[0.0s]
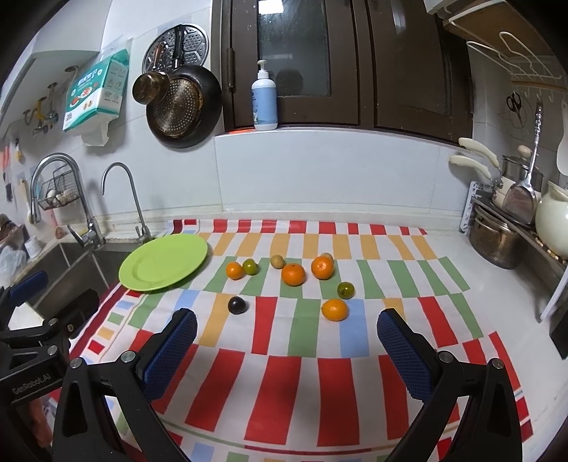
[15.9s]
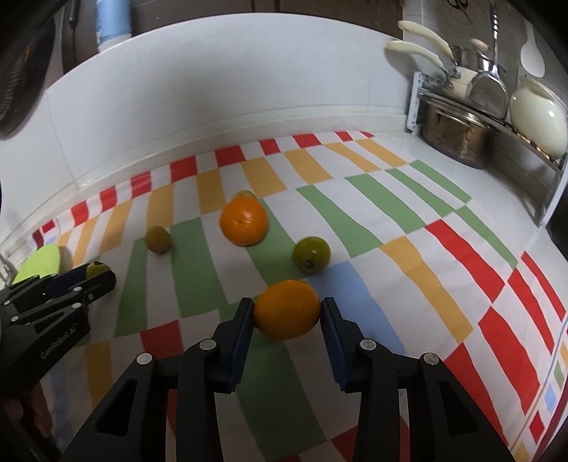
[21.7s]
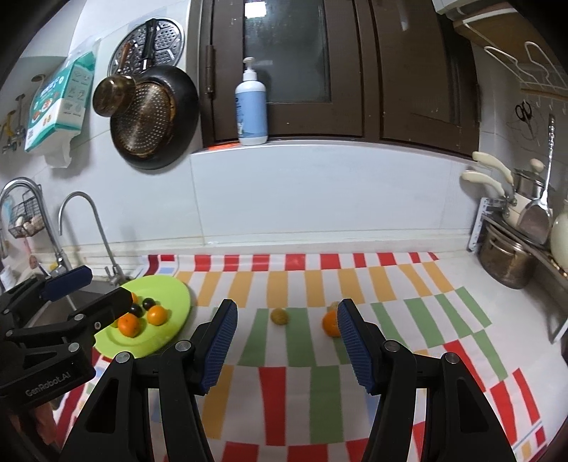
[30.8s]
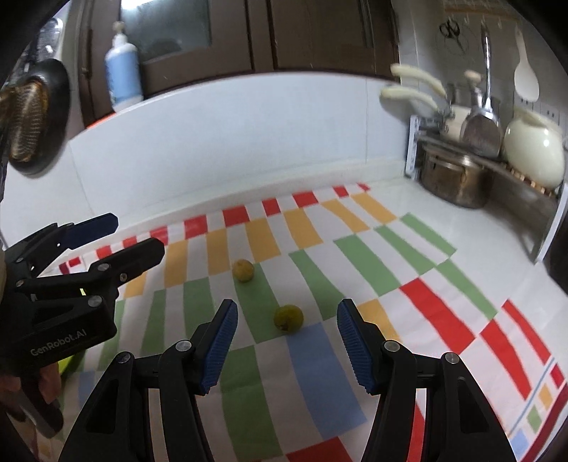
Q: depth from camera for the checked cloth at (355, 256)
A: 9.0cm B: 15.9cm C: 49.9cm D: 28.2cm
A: D
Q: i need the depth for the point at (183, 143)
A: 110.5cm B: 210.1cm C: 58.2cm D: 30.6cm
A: D
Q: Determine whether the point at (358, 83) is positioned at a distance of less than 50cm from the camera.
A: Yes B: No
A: A
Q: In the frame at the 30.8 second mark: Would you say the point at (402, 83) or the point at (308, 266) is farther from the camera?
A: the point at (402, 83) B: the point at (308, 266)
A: A
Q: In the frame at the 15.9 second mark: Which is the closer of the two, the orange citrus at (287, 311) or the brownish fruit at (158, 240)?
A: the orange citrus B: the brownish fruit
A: A
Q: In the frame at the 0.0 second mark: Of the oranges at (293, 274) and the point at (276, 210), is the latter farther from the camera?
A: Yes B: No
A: A
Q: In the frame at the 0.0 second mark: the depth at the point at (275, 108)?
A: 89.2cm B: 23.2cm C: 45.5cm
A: C
